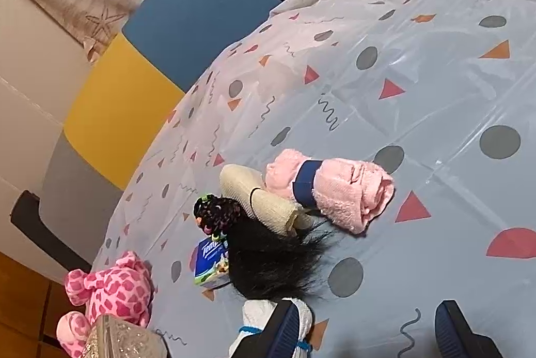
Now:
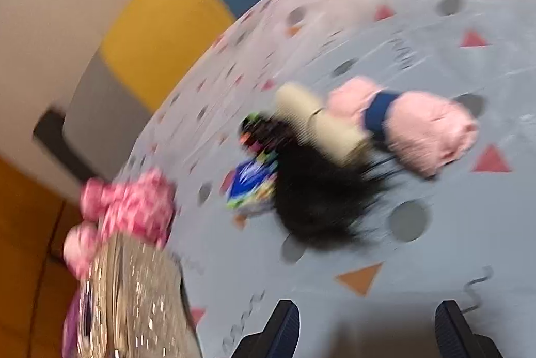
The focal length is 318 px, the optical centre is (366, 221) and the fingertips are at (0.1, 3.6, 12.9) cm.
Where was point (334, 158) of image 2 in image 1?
[275, 229]
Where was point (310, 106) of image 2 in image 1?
[248, 185]
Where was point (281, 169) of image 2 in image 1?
[230, 248]
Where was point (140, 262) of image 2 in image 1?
[127, 341]
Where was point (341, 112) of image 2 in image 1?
[275, 186]
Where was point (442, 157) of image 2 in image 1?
[364, 215]
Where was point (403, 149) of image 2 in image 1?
[331, 213]
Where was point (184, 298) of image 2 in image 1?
out of view
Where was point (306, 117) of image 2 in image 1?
[247, 195]
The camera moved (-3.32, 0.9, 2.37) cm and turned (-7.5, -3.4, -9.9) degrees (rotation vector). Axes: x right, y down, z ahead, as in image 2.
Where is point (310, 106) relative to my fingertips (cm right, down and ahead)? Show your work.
In image 1: (248, 185)
Lens distortion: too large to triangulate
Estimated depth ≈ 23.6 cm
Right of the camera ≈ -4.4 cm
Down from the camera ≈ -9.0 cm
From the fingertips = (right, down, depth) - fingertips = (-4.4, -9.0, 23.6) - (0.1, 3.6, 12.9) = (-4.5, -12.6, 10.7) cm
If I closed now, would that point be between the fingertips? no
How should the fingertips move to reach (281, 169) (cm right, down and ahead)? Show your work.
In image 1: (230, 248)
Lens distortion: too large to triangulate
Estimated depth ≈ 24.1 cm
Right of the camera ≈ -6.7 cm
Down from the camera ≈ -4.1 cm
From the fingertips = (right, down, depth) - fingertips = (-6.7, -4.1, 24.1) - (0.1, 3.6, 12.9) = (-6.8, -7.7, 11.2) cm
If I closed now, would that point be between the fingertips? no
